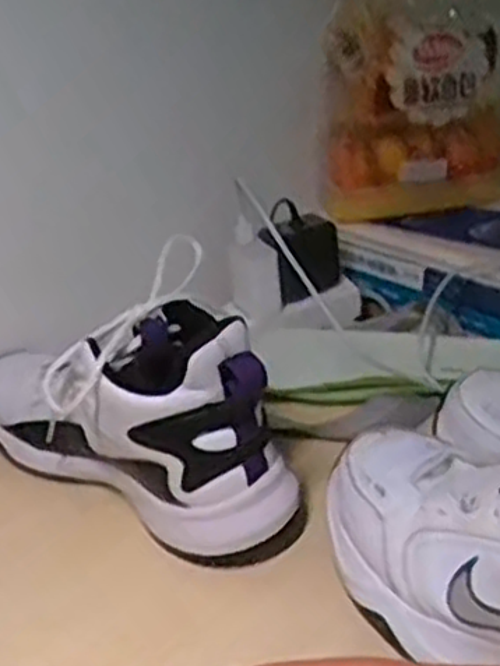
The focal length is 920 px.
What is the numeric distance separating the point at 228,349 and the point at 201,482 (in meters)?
0.08

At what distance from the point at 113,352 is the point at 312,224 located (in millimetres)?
288

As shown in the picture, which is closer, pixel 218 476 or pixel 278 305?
pixel 218 476

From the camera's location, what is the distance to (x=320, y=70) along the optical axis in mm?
841

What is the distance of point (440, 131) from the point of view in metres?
0.84

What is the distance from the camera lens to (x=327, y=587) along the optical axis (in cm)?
52.5

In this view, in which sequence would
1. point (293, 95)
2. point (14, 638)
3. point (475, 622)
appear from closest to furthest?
point (475, 622)
point (14, 638)
point (293, 95)

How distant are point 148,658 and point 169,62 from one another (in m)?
0.56

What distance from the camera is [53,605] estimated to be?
1.787 feet

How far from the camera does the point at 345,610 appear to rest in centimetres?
51.1

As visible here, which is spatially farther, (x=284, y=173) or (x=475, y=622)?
(x=284, y=173)

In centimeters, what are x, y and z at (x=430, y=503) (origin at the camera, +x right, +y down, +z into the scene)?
(9.5, 8.9, 47.8)

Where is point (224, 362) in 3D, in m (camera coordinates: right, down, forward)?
(-0.014, 0.016, 0.505)

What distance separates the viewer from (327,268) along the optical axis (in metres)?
0.79

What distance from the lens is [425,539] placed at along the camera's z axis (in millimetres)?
466

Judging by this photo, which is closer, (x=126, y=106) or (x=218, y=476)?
(x=218, y=476)

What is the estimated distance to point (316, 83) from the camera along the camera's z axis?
2.777 ft

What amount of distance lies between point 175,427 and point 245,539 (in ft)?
0.27

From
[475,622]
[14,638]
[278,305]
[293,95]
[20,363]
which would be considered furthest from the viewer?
[293,95]

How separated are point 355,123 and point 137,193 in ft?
0.73

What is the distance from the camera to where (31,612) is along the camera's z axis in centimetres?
54.2

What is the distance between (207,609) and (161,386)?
13.2 cm

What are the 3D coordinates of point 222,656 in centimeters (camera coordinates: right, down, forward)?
(-1.4, 17.3, 49.6)
